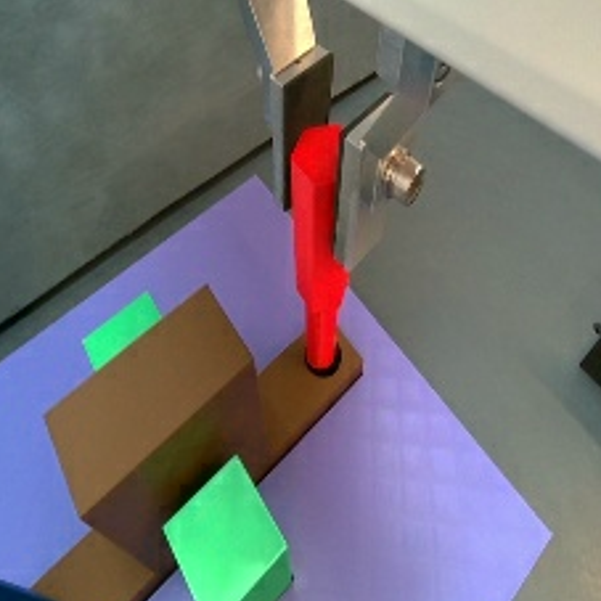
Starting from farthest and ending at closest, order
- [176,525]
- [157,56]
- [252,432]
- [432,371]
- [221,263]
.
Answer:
[157,56]
[432,371]
[221,263]
[252,432]
[176,525]

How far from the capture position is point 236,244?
0.859 feet

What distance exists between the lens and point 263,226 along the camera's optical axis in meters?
0.268

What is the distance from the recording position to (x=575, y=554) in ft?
0.755

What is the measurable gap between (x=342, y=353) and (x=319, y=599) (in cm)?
8.6

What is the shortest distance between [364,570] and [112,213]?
26.7 centimetres

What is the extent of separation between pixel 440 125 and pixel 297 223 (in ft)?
0.967

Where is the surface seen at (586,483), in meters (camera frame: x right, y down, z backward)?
(0.171, 0.082, -0.247)

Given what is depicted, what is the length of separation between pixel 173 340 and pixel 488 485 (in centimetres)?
15.3

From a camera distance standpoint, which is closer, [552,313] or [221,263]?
[221,263]

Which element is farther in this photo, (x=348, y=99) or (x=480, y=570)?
(x=348, y=99)

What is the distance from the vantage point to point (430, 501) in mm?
192

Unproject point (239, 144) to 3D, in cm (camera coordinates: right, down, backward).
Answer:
(-5.4, -10.4, -36.7)

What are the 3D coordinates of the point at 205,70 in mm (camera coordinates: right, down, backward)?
(-81, -146, -348)

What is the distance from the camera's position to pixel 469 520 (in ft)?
0.617

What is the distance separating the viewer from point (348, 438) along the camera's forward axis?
0.675 ft

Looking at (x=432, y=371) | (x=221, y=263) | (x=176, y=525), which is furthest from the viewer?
(x=432, y=371)

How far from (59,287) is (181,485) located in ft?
0.760

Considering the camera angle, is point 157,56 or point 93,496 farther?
point 157,56

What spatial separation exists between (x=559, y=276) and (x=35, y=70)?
1.330 feet

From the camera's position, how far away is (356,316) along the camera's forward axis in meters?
0.237

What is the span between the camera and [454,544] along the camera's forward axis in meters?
0.184

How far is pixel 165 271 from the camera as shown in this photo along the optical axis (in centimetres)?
25.3
